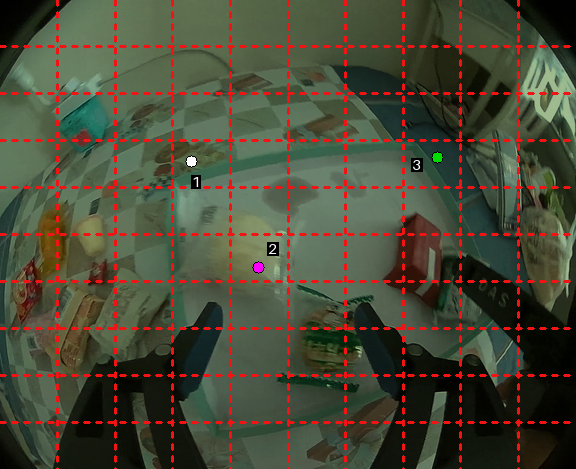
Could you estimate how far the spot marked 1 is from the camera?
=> ~9 inches
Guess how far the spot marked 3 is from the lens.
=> ~10 inches
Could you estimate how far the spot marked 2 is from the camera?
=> ~6 inches
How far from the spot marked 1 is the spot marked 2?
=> ~7 inches
